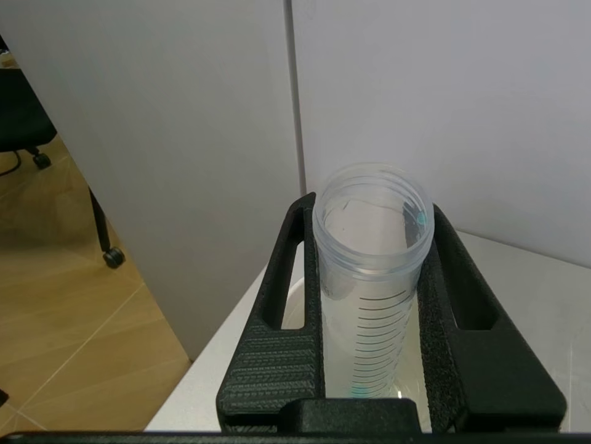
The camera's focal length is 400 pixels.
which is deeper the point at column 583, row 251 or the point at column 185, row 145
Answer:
The point at column 185, row 145 is further away.
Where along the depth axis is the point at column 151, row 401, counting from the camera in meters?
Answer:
Looks like 1.142 m.
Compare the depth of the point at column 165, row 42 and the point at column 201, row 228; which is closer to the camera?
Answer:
The point at column 165, row 42 is in front.
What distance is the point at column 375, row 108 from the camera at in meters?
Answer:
Looks like 0.299 m.
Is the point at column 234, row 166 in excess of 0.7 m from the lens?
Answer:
no
